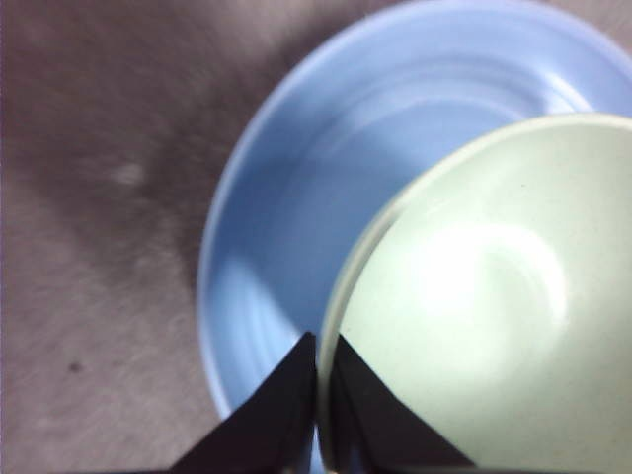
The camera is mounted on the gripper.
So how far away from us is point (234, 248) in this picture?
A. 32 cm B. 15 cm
B
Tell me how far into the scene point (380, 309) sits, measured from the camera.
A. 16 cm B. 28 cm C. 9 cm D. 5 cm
A
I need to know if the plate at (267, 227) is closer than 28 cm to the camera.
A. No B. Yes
B
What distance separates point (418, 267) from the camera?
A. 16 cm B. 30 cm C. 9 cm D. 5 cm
A
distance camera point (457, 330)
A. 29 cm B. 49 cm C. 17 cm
C
